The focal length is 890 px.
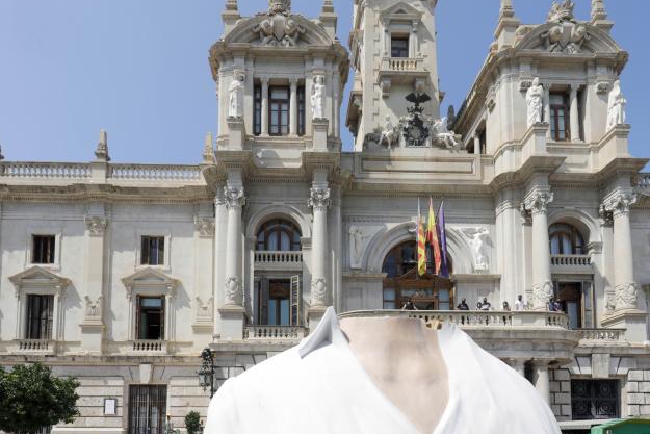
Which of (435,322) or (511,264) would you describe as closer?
(435,322)

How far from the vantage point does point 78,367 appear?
3878 centimetres

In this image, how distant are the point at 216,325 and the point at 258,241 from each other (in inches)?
176

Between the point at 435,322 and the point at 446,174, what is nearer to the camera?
the point at 435,322

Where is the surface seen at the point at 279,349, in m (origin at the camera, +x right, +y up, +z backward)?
(-1.84, -5.31, -35.78)

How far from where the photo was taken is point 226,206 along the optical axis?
38.0 meters

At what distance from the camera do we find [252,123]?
4032 cm

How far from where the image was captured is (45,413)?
3357 cm

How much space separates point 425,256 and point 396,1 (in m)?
17.2

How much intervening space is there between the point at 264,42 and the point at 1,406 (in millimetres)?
19154

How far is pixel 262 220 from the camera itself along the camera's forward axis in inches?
1543

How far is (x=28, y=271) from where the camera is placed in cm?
4009

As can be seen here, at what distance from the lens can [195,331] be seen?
39.5 m

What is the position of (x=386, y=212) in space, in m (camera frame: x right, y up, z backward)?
(2.76, 0.19, -40.04)

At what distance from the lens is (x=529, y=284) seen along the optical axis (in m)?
38.2

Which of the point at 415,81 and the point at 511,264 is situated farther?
the point at 415,81

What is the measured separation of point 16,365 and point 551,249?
75.9 feet

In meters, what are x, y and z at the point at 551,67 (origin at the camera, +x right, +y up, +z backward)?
(10.50, 6.93, -41.09)

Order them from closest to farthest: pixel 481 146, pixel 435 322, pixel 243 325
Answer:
pixel 435 322, pixel 243 325, pixel 481 146

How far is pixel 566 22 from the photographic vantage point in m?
40.9

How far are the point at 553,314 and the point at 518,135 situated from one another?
9.14 meters

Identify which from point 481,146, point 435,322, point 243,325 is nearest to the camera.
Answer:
point 435,322

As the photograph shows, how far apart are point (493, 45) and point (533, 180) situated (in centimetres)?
830
